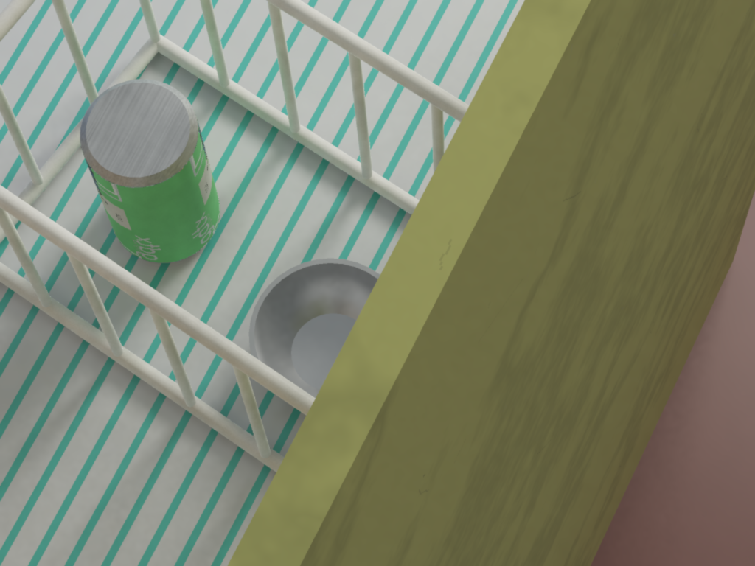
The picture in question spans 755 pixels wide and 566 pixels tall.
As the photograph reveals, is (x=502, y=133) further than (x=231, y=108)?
No

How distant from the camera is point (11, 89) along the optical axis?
135.5 cm

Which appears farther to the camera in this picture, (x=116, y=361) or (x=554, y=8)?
(x=116, y=361)

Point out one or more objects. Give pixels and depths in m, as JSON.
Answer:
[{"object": "can", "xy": [151, 169], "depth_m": 1.198}]

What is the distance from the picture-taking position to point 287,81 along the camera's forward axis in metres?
1.260

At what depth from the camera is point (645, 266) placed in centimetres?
134.4

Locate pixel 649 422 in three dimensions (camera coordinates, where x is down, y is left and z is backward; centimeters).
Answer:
(13.4, -26.0, -208.7)

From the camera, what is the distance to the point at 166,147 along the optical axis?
1202 millimetres

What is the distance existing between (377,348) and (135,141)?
542 mm

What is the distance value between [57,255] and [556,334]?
1.271ft

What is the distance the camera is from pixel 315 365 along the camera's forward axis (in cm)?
127.8

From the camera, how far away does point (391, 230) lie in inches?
51.62

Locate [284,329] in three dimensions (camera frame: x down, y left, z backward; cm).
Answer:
(2.7, 5.5, -128.1)

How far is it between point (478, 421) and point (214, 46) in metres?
0.443

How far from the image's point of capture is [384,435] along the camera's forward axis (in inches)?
27.91

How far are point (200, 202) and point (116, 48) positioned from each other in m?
0.157

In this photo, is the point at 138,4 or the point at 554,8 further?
the point at 138,4

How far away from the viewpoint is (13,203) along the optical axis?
112.4 centimetres
